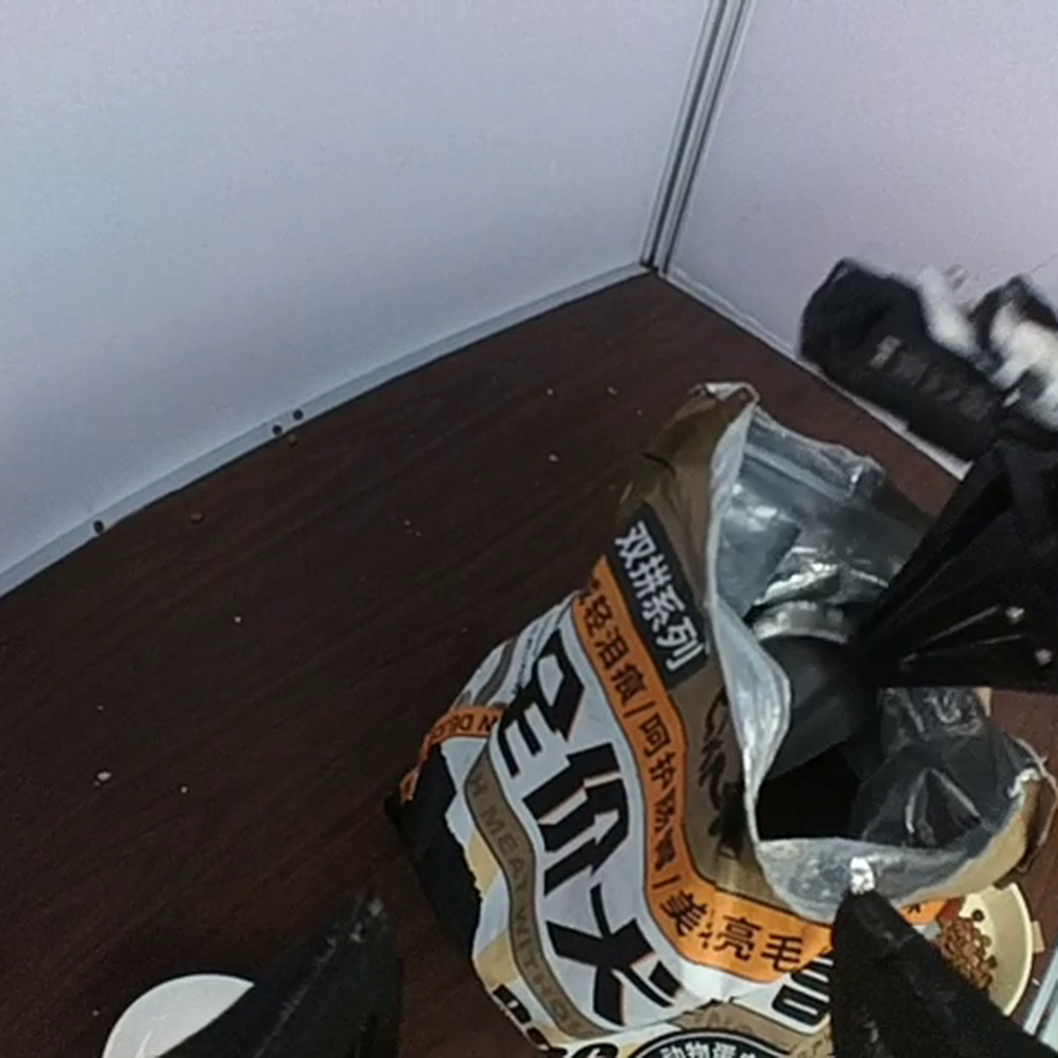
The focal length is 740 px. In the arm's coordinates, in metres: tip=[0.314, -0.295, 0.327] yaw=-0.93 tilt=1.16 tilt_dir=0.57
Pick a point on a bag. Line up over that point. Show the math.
Bag: pixel (616, 957)
Where the gripper would land: (501, 1053)
Offset right in the picture: about 0.020 m
Offset up in the picture: about 0.017 m
Picture right, in the arm's axes = (cos(yaw), sin(yaw)) = (cos(-0.93), sin(-0.93)) = (0.598, -0.802)
Picture up, in the arm's axes = (-sin(yaw), cos(yaw)) = (0.802, 0.598)
Move = offset right * picture right + offset up * picture up = 0.020 * (0.598, -0.802) + 0.017 * (0.802, 0.598) = (0.026, -0.006) m
New position = tip + move = (0.314, -0.295) + (0.026, -0.006) = (0.340, -0.301) m
Distance to move = sqrt(0.026^2 + (-0.006)^2) = 0.027 m
Already lined up (within 0.02 m)? 0.027 >= 0.02, so no
